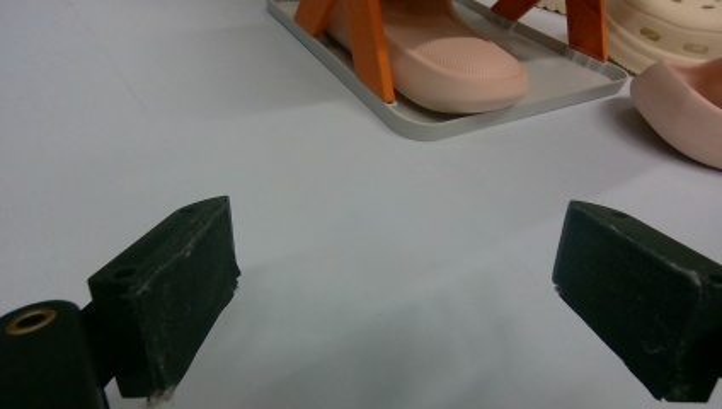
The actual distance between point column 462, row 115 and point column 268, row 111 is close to 12.5 cm.
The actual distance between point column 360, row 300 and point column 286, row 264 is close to 3.3 cm.
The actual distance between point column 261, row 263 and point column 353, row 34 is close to 16.2 cm.
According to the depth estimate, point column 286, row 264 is 15.1 cm from the camera.
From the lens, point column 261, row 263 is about 15.0 cm away.
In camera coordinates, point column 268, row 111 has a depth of 22.9 cm.
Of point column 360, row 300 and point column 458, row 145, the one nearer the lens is point column 360, row 300.
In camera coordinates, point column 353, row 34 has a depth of 23.6 cm.
